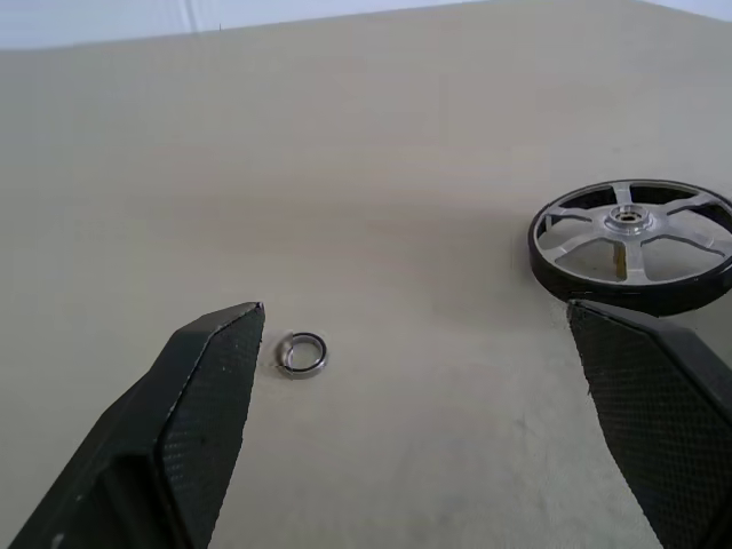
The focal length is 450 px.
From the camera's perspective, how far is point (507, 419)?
12.5 cm

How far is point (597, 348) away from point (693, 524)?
0.03 metres

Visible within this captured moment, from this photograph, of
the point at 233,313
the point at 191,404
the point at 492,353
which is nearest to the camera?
the point at 191,404

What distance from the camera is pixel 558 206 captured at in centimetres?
18.4

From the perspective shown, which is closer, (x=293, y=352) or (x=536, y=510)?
(x=536, y=510)

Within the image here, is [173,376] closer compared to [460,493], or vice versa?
[173,376]

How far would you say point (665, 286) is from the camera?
0.439 feet

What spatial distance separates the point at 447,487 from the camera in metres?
0.11

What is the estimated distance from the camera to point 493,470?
4.53 inches

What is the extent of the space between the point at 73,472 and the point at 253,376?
40mm

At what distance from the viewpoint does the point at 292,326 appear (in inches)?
6.18

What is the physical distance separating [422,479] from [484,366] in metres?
0.04

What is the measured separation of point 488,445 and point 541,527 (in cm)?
2.3

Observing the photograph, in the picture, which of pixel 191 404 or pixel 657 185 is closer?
pixel 191 404

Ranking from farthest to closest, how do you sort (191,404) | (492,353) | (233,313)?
(492,353) > (233,313) > (191,404)

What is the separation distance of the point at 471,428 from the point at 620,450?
47 millimetres

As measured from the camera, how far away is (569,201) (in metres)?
0.19

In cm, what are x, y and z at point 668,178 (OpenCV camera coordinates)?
(15.1, -5.0, 21.9)

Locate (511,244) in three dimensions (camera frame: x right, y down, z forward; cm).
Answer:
(6.1, -1.4, 18.6)

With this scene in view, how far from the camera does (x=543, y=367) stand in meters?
0.14

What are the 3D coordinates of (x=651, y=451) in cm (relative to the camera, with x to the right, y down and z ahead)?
(4.6, 2.8, 7.1)

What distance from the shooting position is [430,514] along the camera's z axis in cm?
10.7
